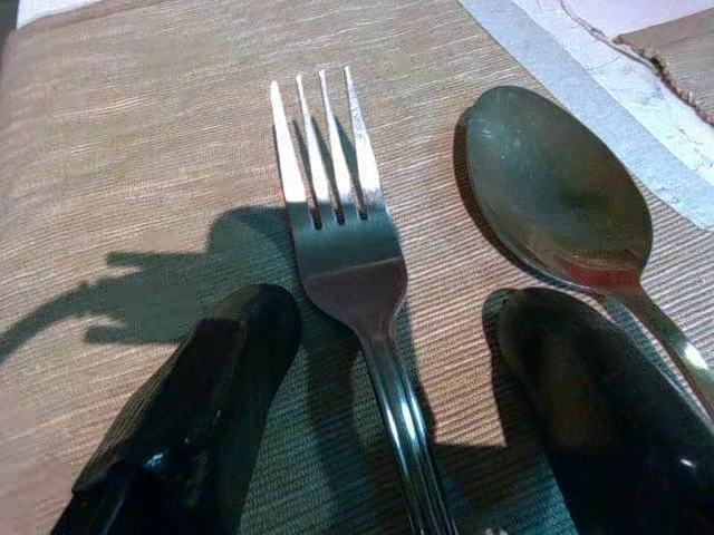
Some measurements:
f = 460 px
Input: Looking at this photo, would you say the spot at <29, 343> is nearer to the camera than the spot at <395, 28>? True or false?
Output: True
Input: Give the 3D distance separating the spot at <406, 201> and the fork near <334, 224>.
Output: Estimated: 22 mm.
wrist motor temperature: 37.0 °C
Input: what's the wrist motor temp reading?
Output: 37.0 °C
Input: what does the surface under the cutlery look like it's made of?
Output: It looks like a tan ribbed woven fabric.
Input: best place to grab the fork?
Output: By the handle, not the tines
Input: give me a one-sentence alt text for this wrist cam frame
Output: A metal fork between two dark gripper fingers, with a spoon to its right on a tan ribbed cloth.
Input: Estimate, in the real 3D scene, the distance from the spot at <395, 28> to the spot at <444, 284>.
Output: ~110 mm
Input: Can you measure the spoon near <557, 201> to the spot at <152, 344>?
Output: Roughly 108 mm.
